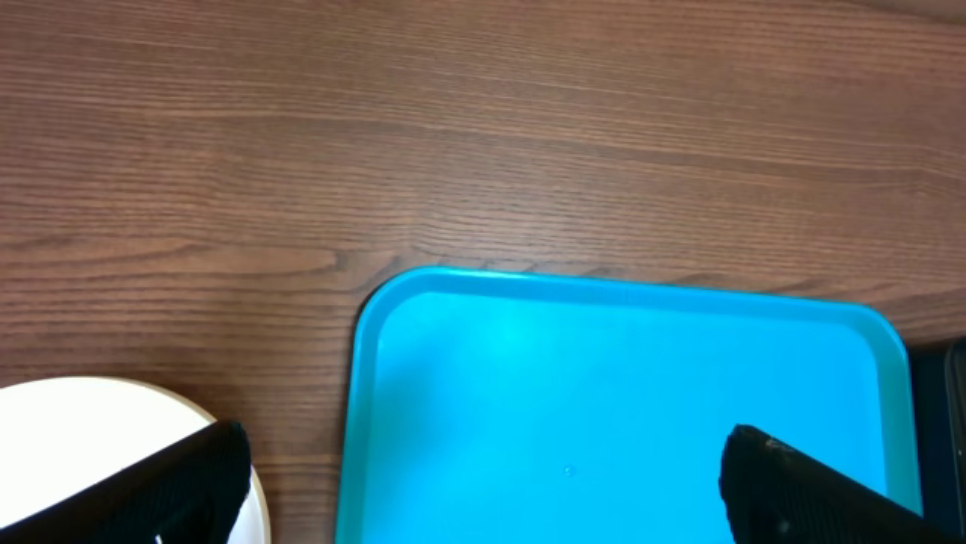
Q: Does the round white plastic plate at <85, 425> lie closer than 20cm to the tips of the claw?
A) Yes
B) No
A: B) No
